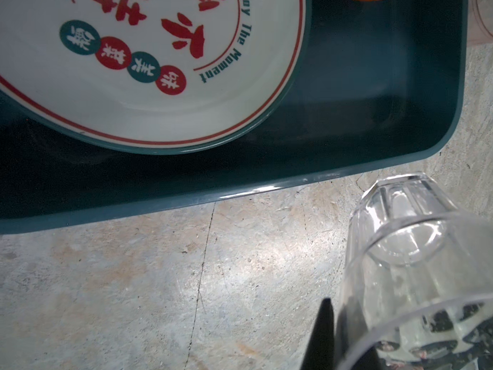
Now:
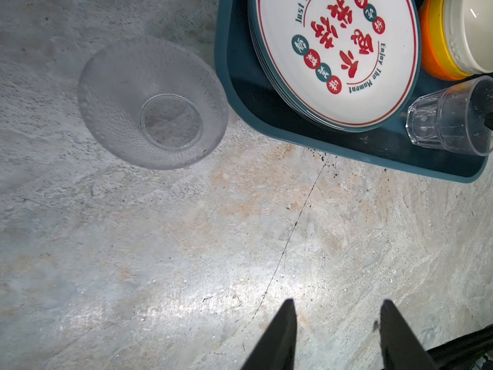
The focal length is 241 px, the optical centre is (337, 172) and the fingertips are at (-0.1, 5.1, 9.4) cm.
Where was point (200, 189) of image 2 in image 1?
[46, 273]
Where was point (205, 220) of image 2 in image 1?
[73, 303]
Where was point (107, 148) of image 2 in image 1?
out of view
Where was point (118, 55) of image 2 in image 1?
out of view
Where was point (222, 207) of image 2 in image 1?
[89, 281]
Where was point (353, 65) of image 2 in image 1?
[195, 35]
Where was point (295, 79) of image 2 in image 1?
[93, 98]
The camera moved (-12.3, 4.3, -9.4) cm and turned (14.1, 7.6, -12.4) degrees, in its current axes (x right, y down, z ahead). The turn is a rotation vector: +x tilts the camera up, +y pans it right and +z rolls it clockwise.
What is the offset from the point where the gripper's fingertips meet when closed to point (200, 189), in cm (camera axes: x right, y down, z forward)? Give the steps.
Match in image 1: (46, 273)
Lens distortion: small
Corrected for the turn = (46, 273) rotated by (-14.1, -7.6, 12.4) degrees = (-128, 287)
Disparity in x = -128 - 200 = -328 px
Pixels from centre = -128 - 337 = -465 px
Depth = (focal length × move right - pixels from centre × move ahead) / disparity = (241 × (-12.3) - (-465) × (-9.4)) / (-328) = (-2964.3 - 4371) / (-328) = -7335.3 / (-328) = 22.4 cm
Right of the camera ≈ -12.8 cm
Down from the camera ≈ 1.4 cm
From the fingertips = (right, down, depth) - fingertips = (-12.8, 1.4, 22.4) - (-0.1, 5.1, 9.4) = (-12.7, -3.7, 13.0) cm
Would closing now pinch that exact spot? no
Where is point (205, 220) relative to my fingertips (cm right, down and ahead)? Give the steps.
Match in image 1: (73, 303)
Lens distortion: small
Corrected for the turn = (73, 303) rotated by (-14.1, -7.6, 12.4) degrees = (-113, 339)
Disparity in x = -113 - 205 = -318 px
Pixels from centre = -113 - 337 = -450 px
Depth = (focal length × move right - pixels from centre × move ahead) / disparity = (241 × (-12.3) - (-450) × (-9.4)) / (-318) = (-2964.3 - 4230) / (-318) = -7194.3 / (-318) = 22.6 cm
Right of the camera ≈ -12.4 cm
Down from the camera ≈ 4.2 cm
From the fingertips = (right, down, depth) - fingertips = (-12.4, 4.2, 22.6) - (-0.1, 5.1, 9.4) = (-12.3, -0.9, 13.2) cm
Would closing now pinch that exact spot? no
